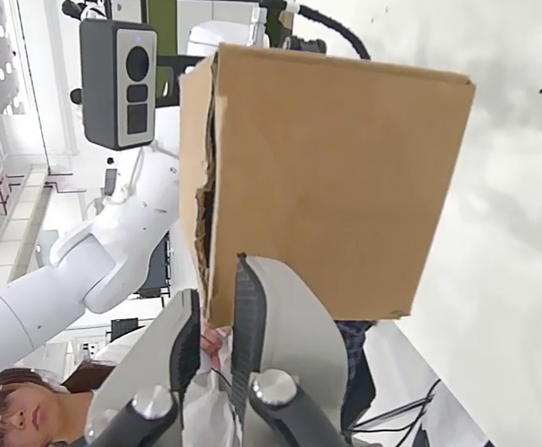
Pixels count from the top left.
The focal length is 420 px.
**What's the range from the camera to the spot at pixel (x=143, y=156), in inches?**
16.7in

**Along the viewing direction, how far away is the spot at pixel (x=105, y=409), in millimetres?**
81mm

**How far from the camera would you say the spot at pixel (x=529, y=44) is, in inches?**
10.4in

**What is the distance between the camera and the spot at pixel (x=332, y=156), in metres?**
0.129m

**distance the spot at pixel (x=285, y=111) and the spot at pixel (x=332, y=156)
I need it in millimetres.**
20mm

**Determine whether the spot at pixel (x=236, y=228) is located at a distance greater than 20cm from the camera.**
no

